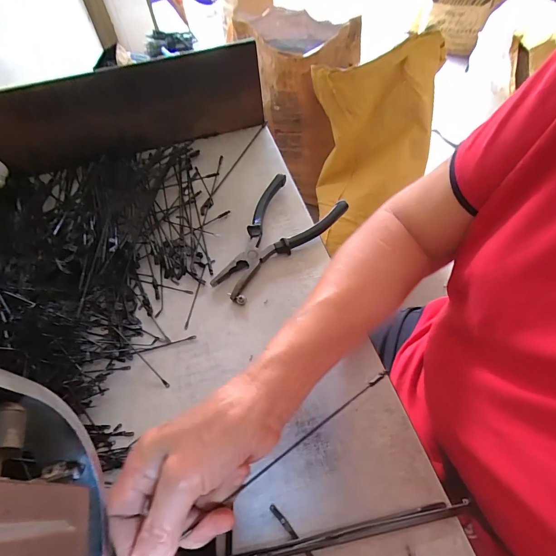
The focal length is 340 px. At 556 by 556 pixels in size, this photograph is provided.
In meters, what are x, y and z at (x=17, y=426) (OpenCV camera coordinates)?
(-0.105, 0.060, 0.136)

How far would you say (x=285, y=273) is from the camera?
371 mm

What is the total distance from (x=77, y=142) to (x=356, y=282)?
42.5cm

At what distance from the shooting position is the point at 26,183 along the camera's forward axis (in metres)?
0.47

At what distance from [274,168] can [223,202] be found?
8.7 cm

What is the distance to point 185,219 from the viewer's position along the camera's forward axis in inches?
16.65

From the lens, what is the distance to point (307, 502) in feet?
0.83

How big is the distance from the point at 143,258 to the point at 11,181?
0.25 meters

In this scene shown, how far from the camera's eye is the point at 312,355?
9.55 inches

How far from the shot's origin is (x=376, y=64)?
800 mm

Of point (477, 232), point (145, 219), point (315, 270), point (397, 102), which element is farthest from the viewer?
point (397, 102)

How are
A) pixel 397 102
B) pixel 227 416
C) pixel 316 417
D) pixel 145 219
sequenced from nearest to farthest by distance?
1. pixel 227 416
2. pixel 316 417
3. pixel 145 219
4. pixel 397 102

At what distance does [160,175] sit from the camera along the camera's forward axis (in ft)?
1.39

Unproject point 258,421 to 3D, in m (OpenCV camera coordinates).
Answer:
(-0.012, 0.088, 0.205)

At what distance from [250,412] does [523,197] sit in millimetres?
216

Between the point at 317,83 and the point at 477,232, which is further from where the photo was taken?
the point at 317,83

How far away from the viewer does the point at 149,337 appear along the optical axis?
335mm

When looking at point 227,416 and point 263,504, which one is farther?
point 263,504

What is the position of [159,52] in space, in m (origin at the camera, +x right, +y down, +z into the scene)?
(-0.547, -1.039, 1.552)

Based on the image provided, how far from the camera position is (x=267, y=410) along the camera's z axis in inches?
8.22

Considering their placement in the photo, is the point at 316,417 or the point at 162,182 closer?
the point at 316,417

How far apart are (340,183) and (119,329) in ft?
3.26

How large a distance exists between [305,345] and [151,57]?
5.868 feet
